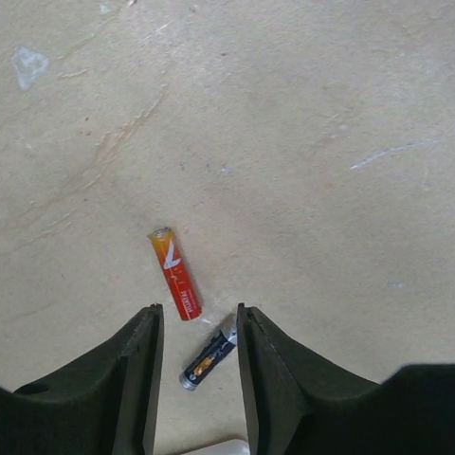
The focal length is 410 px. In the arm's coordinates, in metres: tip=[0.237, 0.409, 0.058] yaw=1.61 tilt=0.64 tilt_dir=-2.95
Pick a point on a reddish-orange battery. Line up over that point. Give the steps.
Reddish-orange battery: pixel (163, 239)
Going straight down, the gripper lands at: (212, 273)
Gap right in the picture ~ -0.021 m
Gap up in the picture ~ 0.017 m
Picture right, in the arm's axes = (cos(yaw), sin(yaw)) = (cos(1.61), sin(1.61)) = (-0.039, 0.999)
Picture up, in the arm's axes = (-sin(yaw), cos(yaw)) = (-0.999, -0.039)
Move = gap right * picture right + gap up * picture up = -0.021 * (-0.039, 0.999) + 0.017 * (-0.999, -0.039) = (-0.016, -0.022) m
New position = tip + move = (0.237, 0.409) + (-0.016, -0.022) = (0.221, 0.387) m
Length of the move = sqrt((-0.016)**2 + (-0.022)**2) = 0.027 m
Lined up already (within 0.02 m)? 0.027 >= 0.02, so no
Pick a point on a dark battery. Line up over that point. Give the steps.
Dark battery: pixel (222, 345)
Going straight down, the gripper lands at: (212, 273)
Gap right in the picture ~ 0.005 m
Gap up in the picture ~ -0.031 m
Picture right, in the arm's axes = (cos(yaw), sin(yaw)) = (cos(1.61), sin(1.61)) = (-0.039, 0.999)
Picture up, in the arm's axes = (-sin(yaw), cos(yaw)) = (-0.999, -0.039)
Move = gap right * picture right + gap up * picture up = 0.005 * (-0.039, 0.999) + (-0.031) * (-0.999, -0.039) = (0.031, 0.006) m
New position = tip + move = (0.237, 0.409) + (0.031, 0.006) = (0.268, 0.415) m
Length of the move = sqrt(0.031**2 + 0.006**2) = 0.032 m
Lined up already (within 0.02 m)? 0.032 >= 0.02, so no
